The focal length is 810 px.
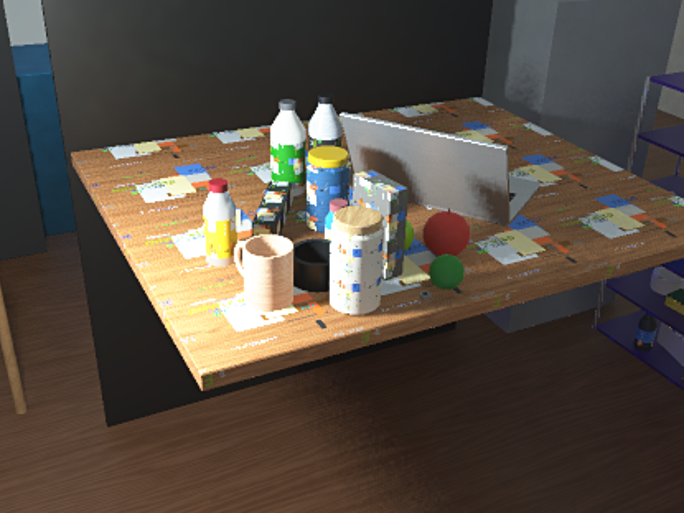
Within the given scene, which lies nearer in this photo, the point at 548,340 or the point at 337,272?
the point at 337,272

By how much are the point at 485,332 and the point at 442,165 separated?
3.968ft

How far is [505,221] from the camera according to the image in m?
1.501

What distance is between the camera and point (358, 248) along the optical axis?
3.821 feet

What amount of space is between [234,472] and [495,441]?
26.81 inches

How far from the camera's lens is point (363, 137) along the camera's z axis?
150.1cm

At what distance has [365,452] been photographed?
6.772ft

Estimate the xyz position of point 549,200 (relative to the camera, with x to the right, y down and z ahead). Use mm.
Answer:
(418, -113, 1620)

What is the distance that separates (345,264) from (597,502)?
44.38 inches

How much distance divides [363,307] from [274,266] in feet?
0.483

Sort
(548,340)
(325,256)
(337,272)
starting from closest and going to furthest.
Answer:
(337,272), (325,256), (548,340)

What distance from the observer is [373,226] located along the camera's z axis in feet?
3.803

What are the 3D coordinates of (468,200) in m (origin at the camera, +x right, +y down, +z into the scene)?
(0.236, -0.104, 1.501)

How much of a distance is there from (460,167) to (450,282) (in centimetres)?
26.5

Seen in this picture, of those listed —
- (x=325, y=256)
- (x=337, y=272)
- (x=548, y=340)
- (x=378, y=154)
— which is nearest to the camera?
(x=337, y=272)

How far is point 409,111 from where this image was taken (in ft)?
6.833

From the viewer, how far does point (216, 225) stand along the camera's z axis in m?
1.312

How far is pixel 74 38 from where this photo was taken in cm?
167.1

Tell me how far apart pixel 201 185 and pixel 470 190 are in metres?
0.540

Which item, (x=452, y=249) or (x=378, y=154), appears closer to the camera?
(x=452, y=249)

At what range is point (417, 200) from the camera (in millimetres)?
1573

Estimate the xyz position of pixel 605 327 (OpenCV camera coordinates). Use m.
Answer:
(0.853, 0.229, 2.590)
